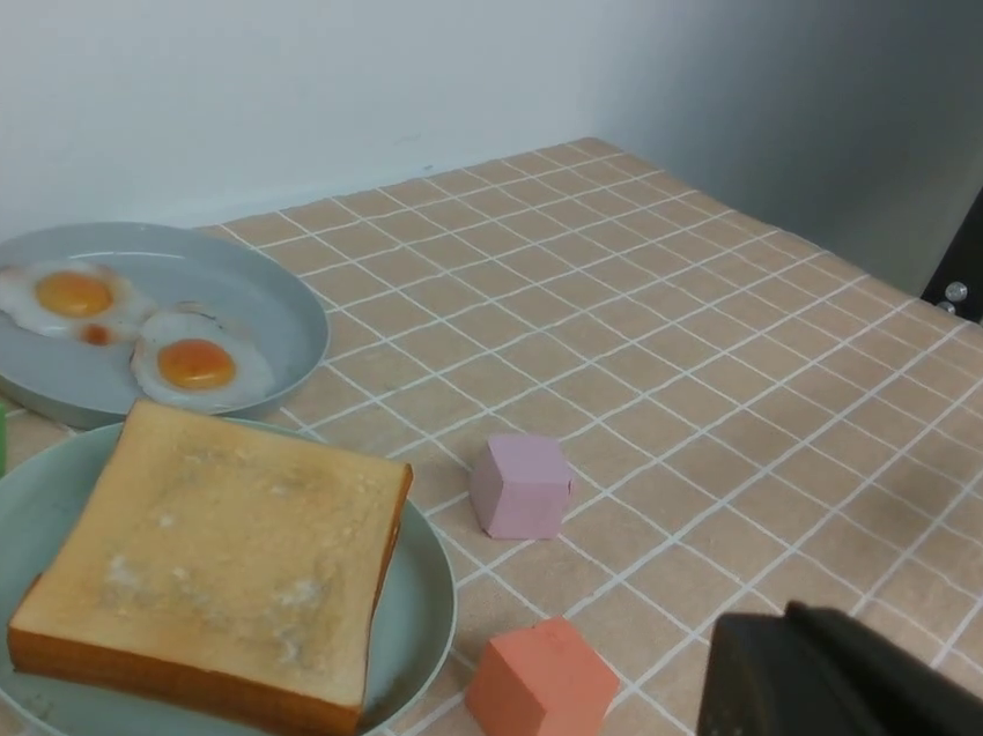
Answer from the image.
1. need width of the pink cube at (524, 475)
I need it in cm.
That'd be about 4.8 centimeters.
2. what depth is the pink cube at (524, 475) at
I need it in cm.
Its depth is about 45.9 centimeters.
